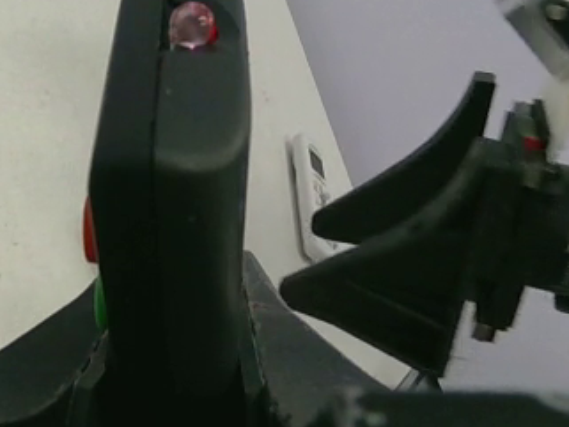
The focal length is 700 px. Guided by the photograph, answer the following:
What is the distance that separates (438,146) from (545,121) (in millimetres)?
74

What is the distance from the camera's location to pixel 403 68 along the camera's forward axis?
0.84m

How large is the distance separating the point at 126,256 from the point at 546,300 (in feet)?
2.67

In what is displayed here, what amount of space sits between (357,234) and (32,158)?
0.576ft

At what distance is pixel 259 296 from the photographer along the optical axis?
0.11 metres

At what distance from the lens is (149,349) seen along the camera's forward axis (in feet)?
0.22

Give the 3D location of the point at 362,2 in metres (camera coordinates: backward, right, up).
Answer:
(-0.850, 0.094, 0.257)

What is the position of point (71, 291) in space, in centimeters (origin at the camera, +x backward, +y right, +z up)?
(-33.7, -10.5, -3.8)

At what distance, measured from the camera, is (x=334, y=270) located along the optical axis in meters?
0.31

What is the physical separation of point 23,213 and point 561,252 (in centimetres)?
23.7

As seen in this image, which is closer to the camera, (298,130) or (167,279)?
(167,279)

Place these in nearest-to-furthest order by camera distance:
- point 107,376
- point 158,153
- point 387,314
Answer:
point 158,153 < point 107,376 < point 387,314

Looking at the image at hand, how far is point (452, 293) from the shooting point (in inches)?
11.47

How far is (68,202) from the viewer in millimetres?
354

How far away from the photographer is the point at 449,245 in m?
0.28

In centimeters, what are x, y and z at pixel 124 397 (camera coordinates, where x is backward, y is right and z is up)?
(-7.1, -1.6, -1.9)

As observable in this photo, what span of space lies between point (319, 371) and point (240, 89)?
0.117 feet

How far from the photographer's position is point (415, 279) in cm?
29.5

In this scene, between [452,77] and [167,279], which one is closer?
[167,279]

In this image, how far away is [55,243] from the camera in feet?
1.10

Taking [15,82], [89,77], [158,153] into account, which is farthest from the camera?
[89,77]

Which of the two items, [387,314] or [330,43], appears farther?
[330,43]
